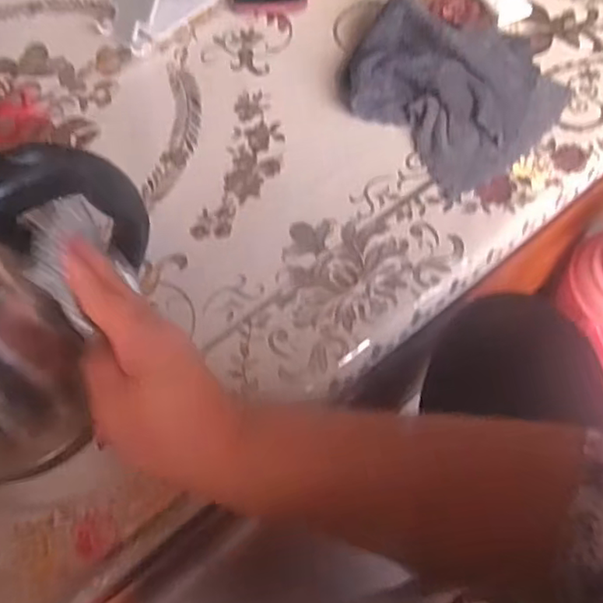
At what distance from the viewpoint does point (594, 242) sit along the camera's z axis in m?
0.715

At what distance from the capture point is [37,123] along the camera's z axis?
0.577m

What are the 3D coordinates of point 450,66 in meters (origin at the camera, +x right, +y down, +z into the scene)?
(0.129, -0.205, 0.532)

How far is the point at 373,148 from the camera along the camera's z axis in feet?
1.794

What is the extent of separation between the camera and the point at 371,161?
0.539 meters

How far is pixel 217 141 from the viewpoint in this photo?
0.554 metres

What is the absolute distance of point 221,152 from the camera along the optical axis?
54.9 cm

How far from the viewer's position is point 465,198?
0.518m

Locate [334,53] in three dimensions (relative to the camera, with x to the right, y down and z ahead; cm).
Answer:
(3.2, -24.4, 59.8)

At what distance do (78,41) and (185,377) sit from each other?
0.458 m

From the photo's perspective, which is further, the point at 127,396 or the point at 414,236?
the point at 414,236

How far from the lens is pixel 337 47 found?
601 millimetres

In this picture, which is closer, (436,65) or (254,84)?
(436,65)

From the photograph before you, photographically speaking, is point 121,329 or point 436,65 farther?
point 436,65

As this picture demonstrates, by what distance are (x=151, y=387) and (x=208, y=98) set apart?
34.8 cm

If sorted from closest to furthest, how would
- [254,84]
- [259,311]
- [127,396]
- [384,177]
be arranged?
[127,396], [259,311], [384,177], [254,84]

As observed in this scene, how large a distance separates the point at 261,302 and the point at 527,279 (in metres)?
0.401

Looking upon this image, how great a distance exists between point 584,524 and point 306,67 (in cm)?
46.0

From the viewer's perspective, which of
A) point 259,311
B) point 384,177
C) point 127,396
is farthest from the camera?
point 384,177

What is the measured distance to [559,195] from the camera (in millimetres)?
530

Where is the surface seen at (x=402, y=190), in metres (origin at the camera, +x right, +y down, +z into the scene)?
(0.085, -0.095, 0.523)

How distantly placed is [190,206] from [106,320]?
0.204 m

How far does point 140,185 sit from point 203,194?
0.193 feet
